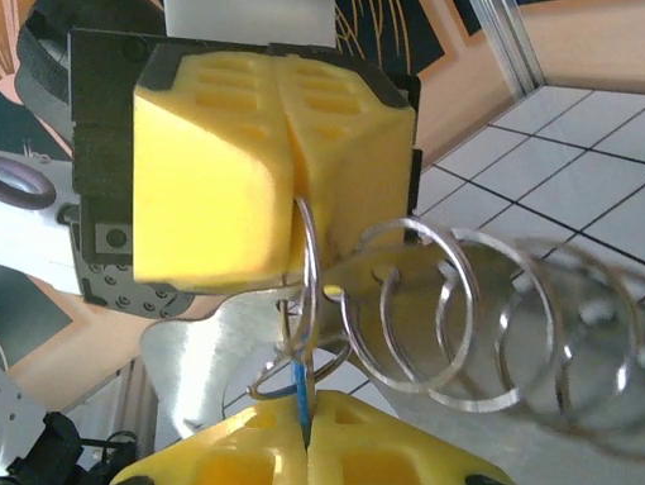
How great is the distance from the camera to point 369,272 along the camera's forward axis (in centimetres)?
8.4

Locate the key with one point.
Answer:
(301, 391)

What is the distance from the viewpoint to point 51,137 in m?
0.66

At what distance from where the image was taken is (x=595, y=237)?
457 millimetres

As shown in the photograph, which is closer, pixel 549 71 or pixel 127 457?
pixel 127 457

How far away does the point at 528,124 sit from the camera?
0.68m

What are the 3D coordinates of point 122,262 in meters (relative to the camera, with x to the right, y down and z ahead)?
(-0.062, 0.006, 0.151)

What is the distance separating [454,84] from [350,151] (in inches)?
30.21

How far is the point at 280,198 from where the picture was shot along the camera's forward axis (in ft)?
0.22

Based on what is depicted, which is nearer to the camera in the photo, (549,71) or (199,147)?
(199,147)

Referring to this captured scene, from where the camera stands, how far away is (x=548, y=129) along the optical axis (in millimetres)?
642

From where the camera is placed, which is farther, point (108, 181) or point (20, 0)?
point (20, 0)

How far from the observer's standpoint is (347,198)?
0.07 meters

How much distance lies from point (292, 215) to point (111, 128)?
8.5cm

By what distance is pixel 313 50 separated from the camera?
12.5 cm

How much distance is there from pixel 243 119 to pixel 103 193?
0.08 meters

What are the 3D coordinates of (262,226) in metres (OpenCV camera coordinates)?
(-0.008, -0.002, 0.068)

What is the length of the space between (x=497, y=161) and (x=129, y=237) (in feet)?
1.92
